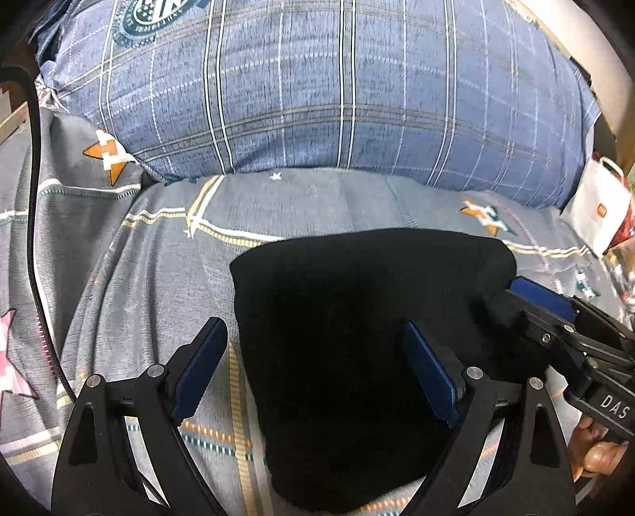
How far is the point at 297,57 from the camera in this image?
20.5 centimetres

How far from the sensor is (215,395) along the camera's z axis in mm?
125

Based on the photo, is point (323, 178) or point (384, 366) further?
point (323, 178)

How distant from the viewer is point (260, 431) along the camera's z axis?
0.116 m

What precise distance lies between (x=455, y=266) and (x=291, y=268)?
10.2 centimetres

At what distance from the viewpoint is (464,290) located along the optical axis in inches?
5.09

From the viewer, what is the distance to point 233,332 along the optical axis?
153mm

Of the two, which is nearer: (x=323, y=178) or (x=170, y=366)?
(x=170, y=366)

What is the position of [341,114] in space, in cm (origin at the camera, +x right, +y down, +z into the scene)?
(3.2, -17.4, 25.4)

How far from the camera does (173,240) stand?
0.201m

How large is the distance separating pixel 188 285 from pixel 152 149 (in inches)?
8.01

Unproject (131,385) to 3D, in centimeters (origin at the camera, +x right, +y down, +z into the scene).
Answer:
(-6.6, 4.5, 6.0)

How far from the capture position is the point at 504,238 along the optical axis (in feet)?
0.843

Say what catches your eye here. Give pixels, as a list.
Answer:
- black pants (357, 337)

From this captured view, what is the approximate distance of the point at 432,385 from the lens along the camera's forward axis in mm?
75

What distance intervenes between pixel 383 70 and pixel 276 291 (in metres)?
0.286

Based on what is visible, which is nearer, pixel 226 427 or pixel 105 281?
pixel 226 427

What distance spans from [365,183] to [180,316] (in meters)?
0.245
